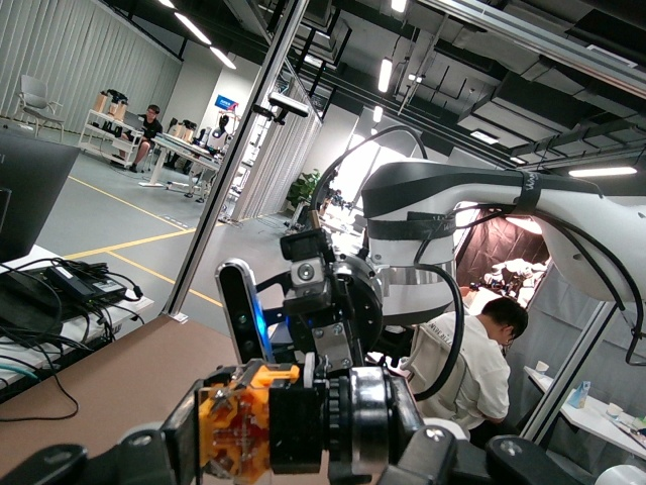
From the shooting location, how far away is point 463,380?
6.186 feet

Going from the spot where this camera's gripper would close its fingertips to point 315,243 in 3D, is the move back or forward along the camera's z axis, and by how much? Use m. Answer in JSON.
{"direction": "forward", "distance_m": 0.131}

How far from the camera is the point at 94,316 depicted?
3.271 feet

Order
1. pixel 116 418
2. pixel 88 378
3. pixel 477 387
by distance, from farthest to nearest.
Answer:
pixel 477 387 > pixel 88 378 > pixel 116 418

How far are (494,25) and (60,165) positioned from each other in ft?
3.706

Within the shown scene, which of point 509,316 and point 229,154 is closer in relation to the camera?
point 229,154

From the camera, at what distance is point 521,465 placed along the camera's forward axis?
3.77 inches

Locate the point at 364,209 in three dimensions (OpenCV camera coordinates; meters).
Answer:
(0.045, -0.044, 0.460)

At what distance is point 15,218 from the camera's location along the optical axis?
863mm

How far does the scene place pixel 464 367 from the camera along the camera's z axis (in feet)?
6.170

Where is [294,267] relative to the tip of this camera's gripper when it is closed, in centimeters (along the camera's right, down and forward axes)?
(-1.3, -4.7, 12.5)

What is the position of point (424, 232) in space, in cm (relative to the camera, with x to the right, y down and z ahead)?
(10.7, -1.5, 42.6)

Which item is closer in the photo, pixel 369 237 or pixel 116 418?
pixel 369 237

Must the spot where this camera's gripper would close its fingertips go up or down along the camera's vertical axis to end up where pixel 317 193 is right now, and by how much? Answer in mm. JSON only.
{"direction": "up", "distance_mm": 118}

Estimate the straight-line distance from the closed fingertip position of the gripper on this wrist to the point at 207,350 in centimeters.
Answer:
104.5

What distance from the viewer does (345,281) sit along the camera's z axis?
30.9 cm

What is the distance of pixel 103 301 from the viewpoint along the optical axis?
1.058 meters

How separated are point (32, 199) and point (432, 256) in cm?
91.4

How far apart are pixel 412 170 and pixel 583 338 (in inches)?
43.23

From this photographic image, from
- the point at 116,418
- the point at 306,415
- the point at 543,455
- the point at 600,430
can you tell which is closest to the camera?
the point at 543,455

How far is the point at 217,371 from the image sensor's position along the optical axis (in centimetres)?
14.5

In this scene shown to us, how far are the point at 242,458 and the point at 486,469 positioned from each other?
7.4 cm

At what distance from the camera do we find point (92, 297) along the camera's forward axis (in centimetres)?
101.5

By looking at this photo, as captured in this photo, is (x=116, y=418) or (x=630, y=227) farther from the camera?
(x=116, y=418)

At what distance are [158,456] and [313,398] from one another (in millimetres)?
47

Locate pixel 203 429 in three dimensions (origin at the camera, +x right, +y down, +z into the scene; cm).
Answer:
(-4.0, 6.0, 12.8)

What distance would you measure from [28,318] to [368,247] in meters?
0.845
